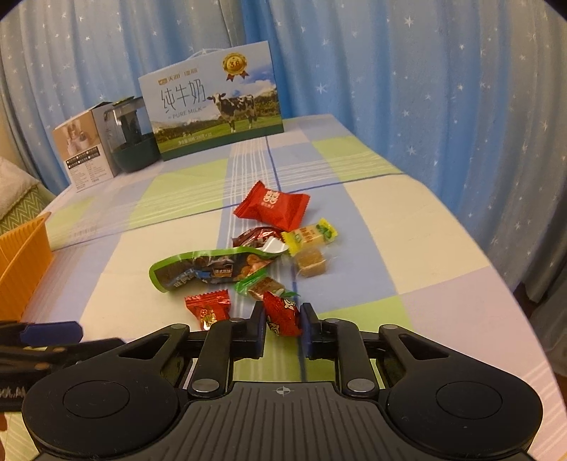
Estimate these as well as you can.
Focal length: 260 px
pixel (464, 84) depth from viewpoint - 52 centimeters
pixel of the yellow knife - no yellow knife in this image
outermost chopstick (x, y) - outermost chopstick not visible
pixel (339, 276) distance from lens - 21 centimeters
